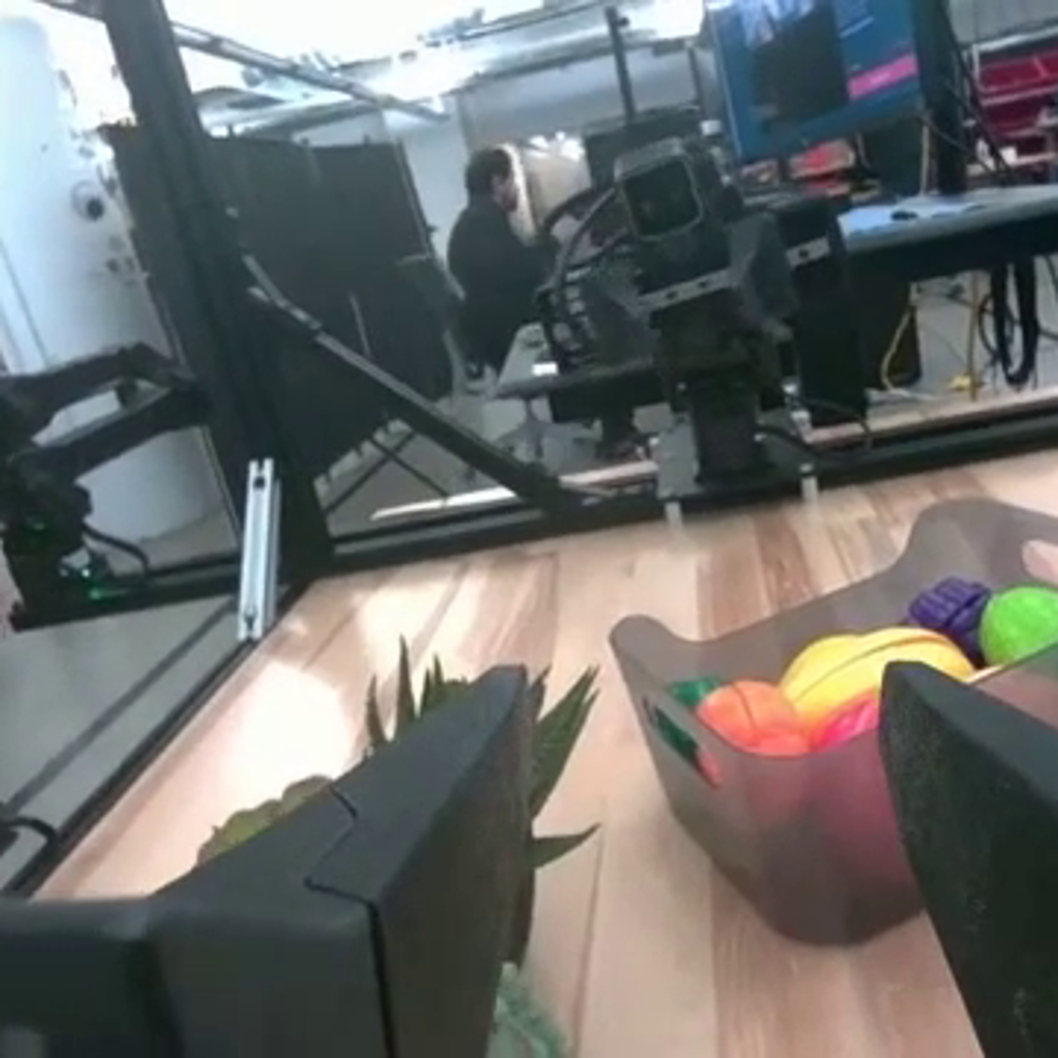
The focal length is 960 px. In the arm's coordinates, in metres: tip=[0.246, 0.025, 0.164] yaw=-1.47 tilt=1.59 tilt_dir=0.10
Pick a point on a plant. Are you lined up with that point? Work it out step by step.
Plant: at (559, 730)
Going straight down, the gripper lands: below the picture
Offset right in the picture ≈ -0.045 m
Offset up in the picture ≈ 0.166 m
Picture right, in the arm's axes = (cos(yaw), sin(yaw)) = (cos(-1.47), sin(-1.47)) = (0.101, -0.995)
Picture up, in the arm's axes = (-sin(yaw), cos(yaw)) = (0.995, 0.101)
Move = offset right * picture right + offset up * picture up = -0.045 * (0.101, -0.995) + 0.166 * (0.995, 0.101) = (0.161, 0.062) m
New position = tip + move = (0.246, 0.025) + (0.161, 0.062) = (0.407, 0.087) m
Distance to move = sqrt(0.161^2 + 0.062^2) = 0.173 m
Lined up (within 0.02 m)? 0.173 >= 0.02, so no
